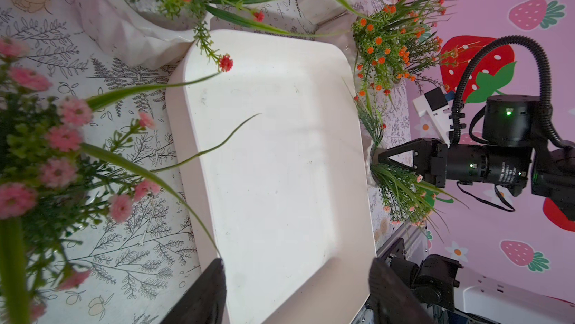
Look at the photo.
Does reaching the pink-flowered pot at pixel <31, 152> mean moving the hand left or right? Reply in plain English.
Measured against the claw, the pink-flowered pot at pixel <31, 152> lies left.
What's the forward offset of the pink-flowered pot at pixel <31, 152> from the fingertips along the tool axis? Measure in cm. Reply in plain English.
Measured along the approach axis, the fingertips are short of the pink-flowered pot at pixel <31, 152> by 1.0cm.
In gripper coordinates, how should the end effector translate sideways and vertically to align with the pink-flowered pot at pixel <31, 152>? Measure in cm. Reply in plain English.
In the tool frame, pointing the fingers straight at the pink-flowered pot at pixel <31, 152> calls for a shift of 9.7cm to the left and 4.5cm up.
